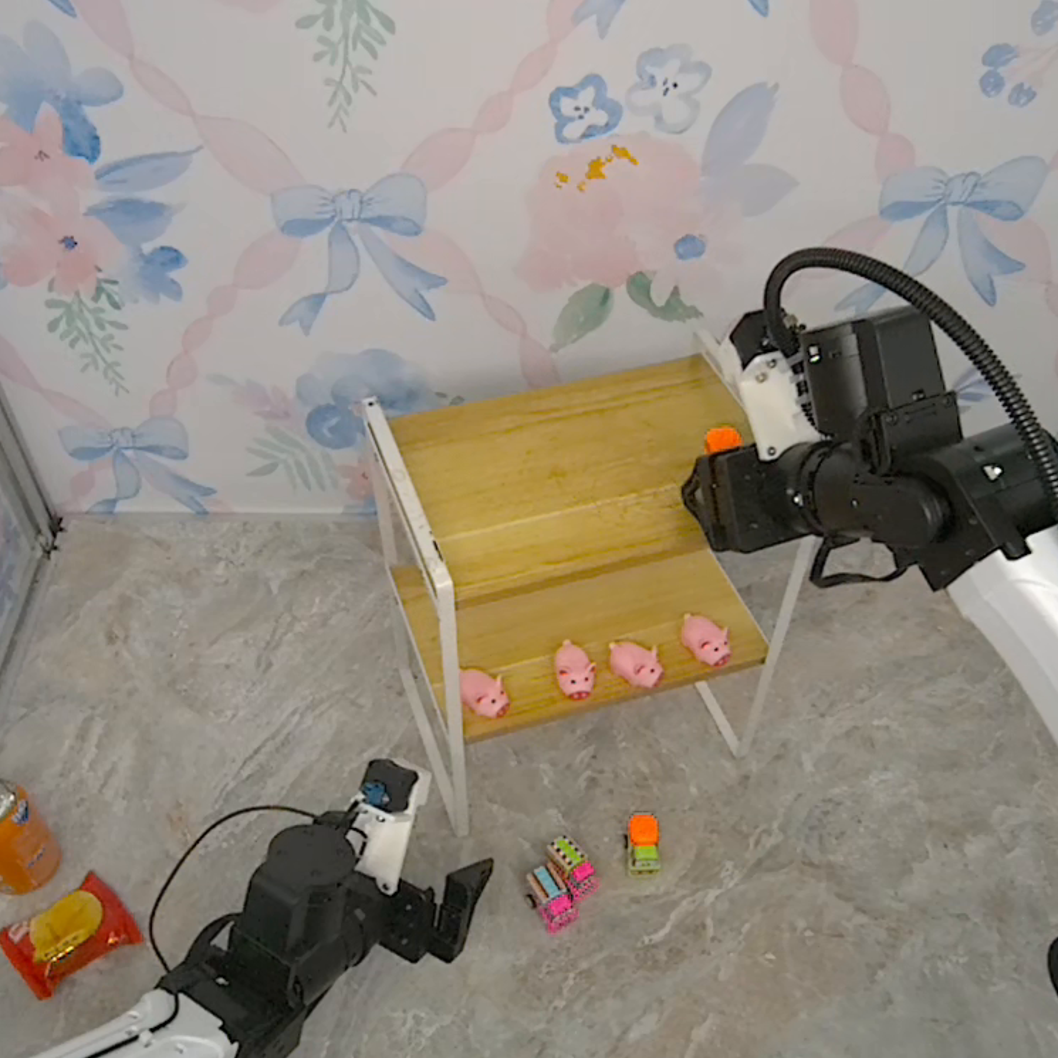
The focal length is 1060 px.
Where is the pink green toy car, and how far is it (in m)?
(568, 861), 0.927 m
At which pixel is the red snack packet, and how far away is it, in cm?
(84, 922), 90.2 cm
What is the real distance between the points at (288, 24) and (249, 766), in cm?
64.5
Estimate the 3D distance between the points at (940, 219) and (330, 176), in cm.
56.1
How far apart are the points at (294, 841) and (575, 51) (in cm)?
66.6
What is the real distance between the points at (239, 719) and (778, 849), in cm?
53.5
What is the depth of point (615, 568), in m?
0.748
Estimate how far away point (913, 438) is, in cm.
56.3
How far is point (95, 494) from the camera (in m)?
1.240
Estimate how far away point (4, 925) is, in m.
0.915
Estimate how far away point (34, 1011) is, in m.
0.872
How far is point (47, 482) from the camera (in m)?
1.217
